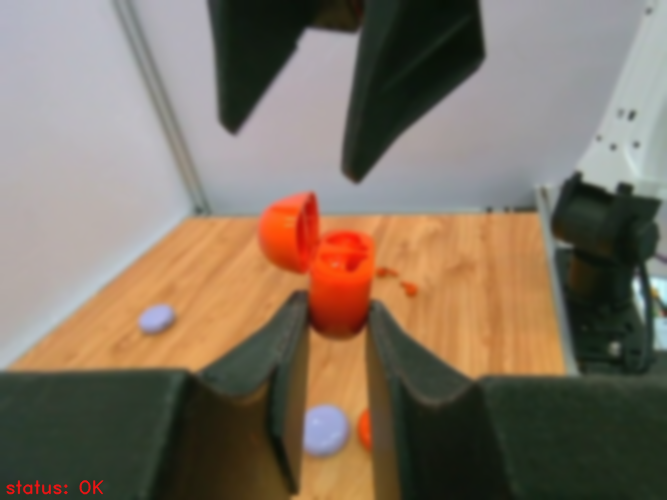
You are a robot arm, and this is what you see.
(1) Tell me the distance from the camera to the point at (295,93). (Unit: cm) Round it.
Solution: 77 centimetres.
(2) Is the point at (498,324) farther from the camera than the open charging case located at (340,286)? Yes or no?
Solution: Yes.
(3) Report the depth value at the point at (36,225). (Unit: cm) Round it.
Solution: 63 centimetres.
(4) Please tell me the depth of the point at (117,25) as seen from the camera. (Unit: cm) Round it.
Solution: 76 centimetres.
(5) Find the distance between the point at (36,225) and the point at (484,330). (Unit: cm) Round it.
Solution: 68 centimetres.
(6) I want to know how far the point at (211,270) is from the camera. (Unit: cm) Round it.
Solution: 69 centimetres.
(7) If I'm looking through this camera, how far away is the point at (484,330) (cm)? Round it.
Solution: 47 centimetres.
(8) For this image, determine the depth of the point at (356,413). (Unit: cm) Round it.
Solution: 40 centimetres.
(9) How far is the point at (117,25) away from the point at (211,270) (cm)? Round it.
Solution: 51 centimetres.
